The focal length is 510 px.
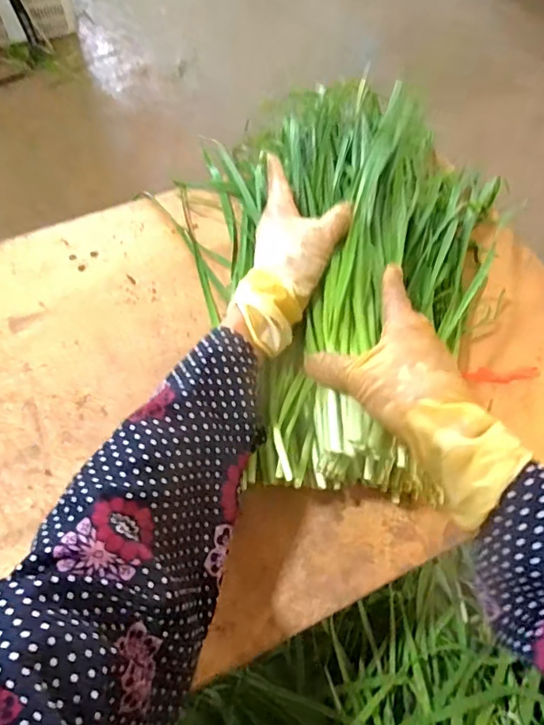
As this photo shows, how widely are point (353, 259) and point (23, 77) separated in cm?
188.6

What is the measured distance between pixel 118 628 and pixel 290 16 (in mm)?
2300

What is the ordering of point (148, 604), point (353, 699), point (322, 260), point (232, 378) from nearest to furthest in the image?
point (148, 604) < point (232, 378) < point (322, 260) < point (353, 699)

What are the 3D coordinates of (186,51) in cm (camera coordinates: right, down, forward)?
(-31.3, -113.7, 189.8)

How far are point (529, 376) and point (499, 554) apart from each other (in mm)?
266

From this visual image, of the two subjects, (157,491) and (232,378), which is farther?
(232,378)

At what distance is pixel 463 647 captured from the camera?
479 mm

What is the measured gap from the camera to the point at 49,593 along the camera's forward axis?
219mm

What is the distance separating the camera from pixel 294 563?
1.261ft

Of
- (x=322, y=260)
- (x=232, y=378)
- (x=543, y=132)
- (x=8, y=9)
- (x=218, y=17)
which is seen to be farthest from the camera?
(x=218, y=17)

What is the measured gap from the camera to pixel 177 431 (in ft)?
0.996

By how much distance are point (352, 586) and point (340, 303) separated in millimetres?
210

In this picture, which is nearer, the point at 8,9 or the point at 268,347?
the point at 268,347

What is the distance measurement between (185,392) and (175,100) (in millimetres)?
1718

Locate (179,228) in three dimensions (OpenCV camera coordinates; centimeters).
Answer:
(-10.0, -14.5, 55.6)

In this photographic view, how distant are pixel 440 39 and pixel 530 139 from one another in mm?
722

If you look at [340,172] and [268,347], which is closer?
[268,347]

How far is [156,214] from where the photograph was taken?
1.863ft

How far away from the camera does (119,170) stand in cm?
157.1

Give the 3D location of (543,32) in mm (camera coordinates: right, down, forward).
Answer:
(1092, -1325, 2065)

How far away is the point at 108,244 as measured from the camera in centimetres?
54.5

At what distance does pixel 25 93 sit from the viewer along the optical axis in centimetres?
172.8

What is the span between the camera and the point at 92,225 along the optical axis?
0.560 metres
